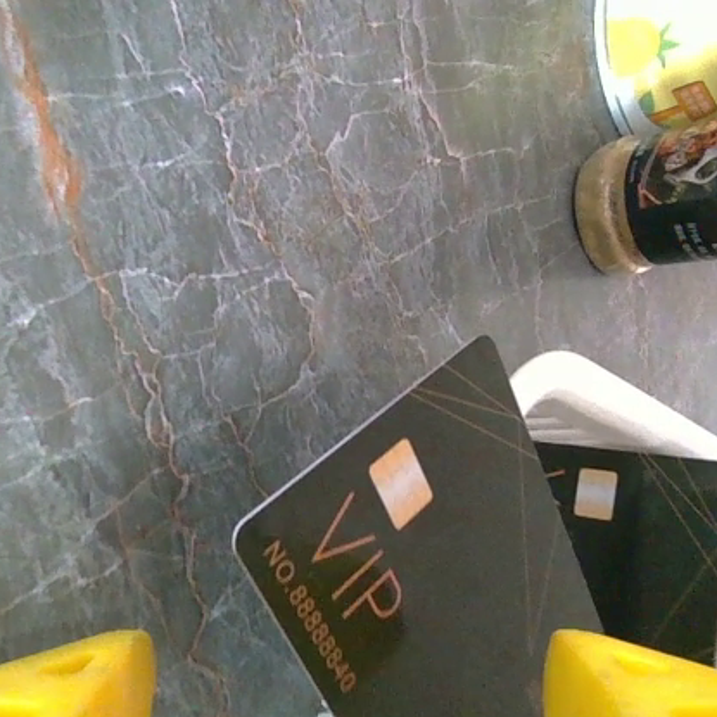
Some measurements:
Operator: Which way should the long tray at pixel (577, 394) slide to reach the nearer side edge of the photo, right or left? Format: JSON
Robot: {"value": "right"}
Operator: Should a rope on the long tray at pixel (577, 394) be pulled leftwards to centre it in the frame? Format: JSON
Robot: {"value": "yes"}
